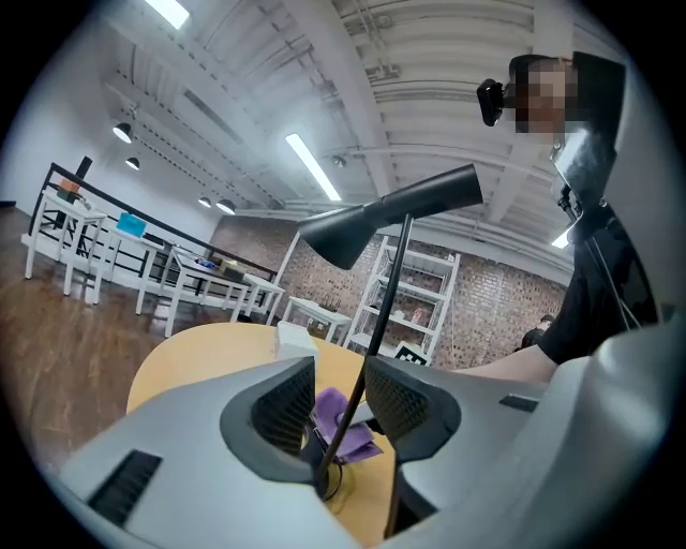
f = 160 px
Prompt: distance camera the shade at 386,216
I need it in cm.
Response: 21.1 centimeters

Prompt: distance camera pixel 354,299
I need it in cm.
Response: 268.0 centimeters

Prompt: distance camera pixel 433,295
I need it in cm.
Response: 168.2 centimeters

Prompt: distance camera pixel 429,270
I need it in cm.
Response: 219.9 centimeters

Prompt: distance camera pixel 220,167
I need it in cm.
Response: 285.4 centimeters

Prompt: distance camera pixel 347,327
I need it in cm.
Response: 239.5 centimeters

